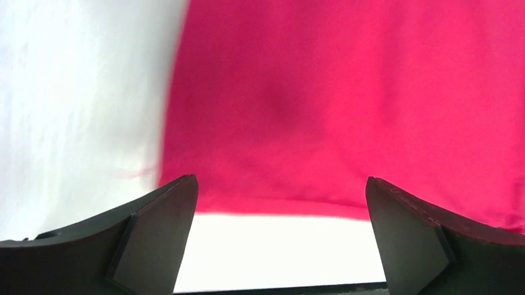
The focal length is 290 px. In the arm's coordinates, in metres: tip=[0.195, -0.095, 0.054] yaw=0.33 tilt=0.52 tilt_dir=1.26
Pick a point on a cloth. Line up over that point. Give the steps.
Cloth: pixel (346, 82)
Going straight down, the gripper lands at: (257, 144)
Offset right in the image ≈ 0.061 m
Offset up in the image ≈ 0.036 m
Image right, in the arm's axes = (cos(yaw), sin(yaw)) = (cos(0.33), sin(0.33)) = (0.946, 0.324)
Image up, in the arm's axes = (-sin(yaw), cos(yaw)) = (-0.324, 0.946)
Move = offset right * image right + offset up * image up = 0.061 * (0.946, 0.324) + 0.036 * (-0.324, 0.946) = (0.046, 0.054) m
Target = tip + move = (0.195, -0.095) + (0.046, 0.054) = (0.241, -0.041) m
Distance to move = sqrt(0.046^2 + 0.054^2) = 0.071 m
Lined up before moving (within 0.02 m)? 0.071 >= 0.02, so no
